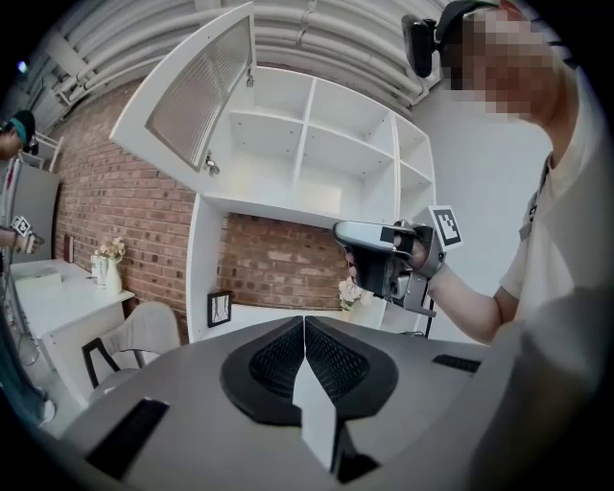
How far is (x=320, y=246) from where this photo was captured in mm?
774

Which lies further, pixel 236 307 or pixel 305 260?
pixel 305 260

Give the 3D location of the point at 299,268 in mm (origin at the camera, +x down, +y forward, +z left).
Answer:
(129, 753, 29)

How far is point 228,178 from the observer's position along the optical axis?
55.8 cm

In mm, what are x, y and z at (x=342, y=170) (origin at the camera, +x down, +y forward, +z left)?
(-387, 691, -190)

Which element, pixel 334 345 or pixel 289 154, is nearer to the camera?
pixel 334 345

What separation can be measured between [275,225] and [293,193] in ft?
1.108

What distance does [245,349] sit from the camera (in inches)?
2.36

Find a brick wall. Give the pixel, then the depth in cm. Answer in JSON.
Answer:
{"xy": [278, 259], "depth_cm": 72.6}

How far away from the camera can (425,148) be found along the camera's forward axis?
0.605m

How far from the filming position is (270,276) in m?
0.719

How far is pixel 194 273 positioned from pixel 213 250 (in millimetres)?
166

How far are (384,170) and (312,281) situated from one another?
0.662m

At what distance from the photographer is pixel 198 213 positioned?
1.208 feet

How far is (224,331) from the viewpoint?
20.60 inches

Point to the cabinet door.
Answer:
[200,96]

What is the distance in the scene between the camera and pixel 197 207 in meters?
0.361

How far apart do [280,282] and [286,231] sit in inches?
10.44

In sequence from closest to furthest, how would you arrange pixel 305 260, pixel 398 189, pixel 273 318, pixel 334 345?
pixel 334 345 → pixel 398 189 → pixel 273 318 → pixel 305 260
